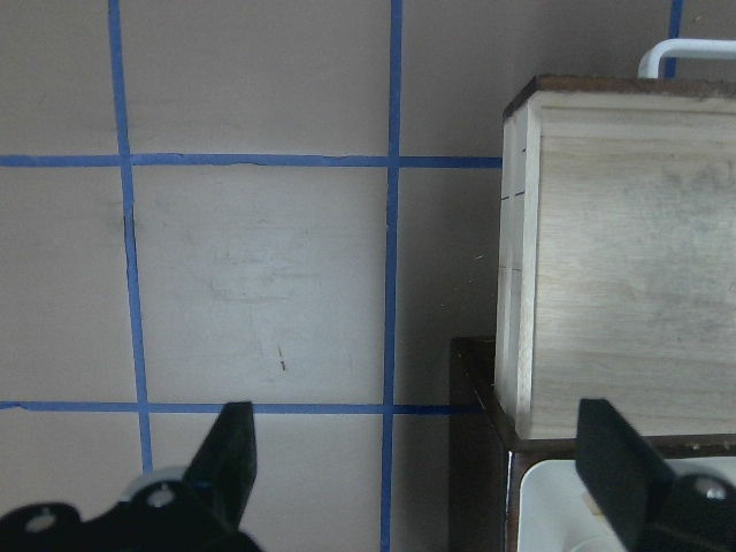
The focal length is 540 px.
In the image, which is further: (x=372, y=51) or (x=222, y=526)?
(x=372, y=51)

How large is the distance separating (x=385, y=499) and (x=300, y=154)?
13.77 inches

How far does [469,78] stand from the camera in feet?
1.537

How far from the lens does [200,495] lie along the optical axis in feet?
0.355

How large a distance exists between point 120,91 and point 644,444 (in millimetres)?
492

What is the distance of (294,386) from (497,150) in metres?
0.292

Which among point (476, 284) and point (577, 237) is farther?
point (476, 284)

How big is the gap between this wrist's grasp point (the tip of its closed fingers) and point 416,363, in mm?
362

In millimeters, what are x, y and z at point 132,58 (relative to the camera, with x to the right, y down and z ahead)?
(-211, -187, 463)

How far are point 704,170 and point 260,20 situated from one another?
0.369 m

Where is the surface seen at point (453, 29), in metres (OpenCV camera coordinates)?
(0.065, -0.210, 0.461)

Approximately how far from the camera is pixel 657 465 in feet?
0.357

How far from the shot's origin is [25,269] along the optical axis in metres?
0.498

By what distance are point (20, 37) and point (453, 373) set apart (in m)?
0.481

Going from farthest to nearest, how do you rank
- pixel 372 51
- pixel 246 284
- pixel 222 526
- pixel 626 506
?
pixel 246 284 > pixel 372 51 > pixel 626 506 > pixel 222 526

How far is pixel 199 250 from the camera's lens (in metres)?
0.495

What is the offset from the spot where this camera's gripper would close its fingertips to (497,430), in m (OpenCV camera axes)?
(0.062, 0.057, 0.170)

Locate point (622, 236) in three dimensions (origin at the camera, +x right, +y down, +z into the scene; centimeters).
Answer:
(17.3, -2.7, 38.0)

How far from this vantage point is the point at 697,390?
1.263 feet

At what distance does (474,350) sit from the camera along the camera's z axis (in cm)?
47.6

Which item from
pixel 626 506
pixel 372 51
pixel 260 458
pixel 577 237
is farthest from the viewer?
pixel 260 458

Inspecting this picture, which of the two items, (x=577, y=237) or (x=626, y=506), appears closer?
(x=626, y=506)

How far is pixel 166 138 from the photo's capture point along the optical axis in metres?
0.476

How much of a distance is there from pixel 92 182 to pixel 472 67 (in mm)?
352

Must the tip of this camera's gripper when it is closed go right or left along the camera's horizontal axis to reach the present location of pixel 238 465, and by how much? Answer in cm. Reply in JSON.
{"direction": "left", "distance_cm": 4.5}

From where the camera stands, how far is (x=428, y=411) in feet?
1.728

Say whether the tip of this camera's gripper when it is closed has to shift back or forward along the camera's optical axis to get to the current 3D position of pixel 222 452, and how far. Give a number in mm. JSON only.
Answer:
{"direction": "back", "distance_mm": 42}
